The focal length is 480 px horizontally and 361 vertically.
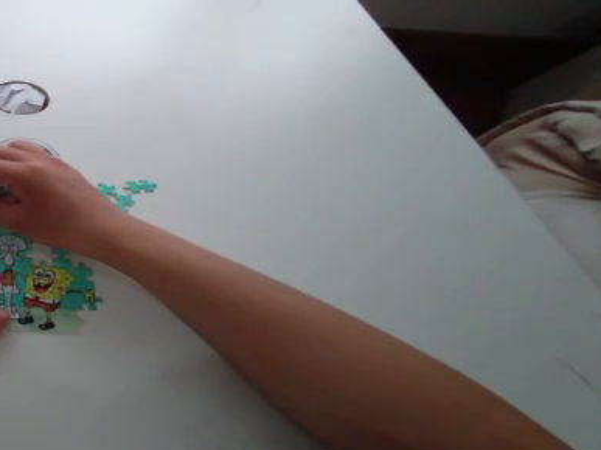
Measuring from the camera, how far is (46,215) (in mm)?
317

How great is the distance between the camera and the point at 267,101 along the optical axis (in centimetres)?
58.8

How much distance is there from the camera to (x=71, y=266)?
14.29 inches

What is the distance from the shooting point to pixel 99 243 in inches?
12.87

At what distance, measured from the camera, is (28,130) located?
41.1cm

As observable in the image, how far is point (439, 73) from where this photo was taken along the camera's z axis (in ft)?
6.640

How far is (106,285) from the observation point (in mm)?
373

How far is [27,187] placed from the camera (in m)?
0.307

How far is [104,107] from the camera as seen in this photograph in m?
0.468
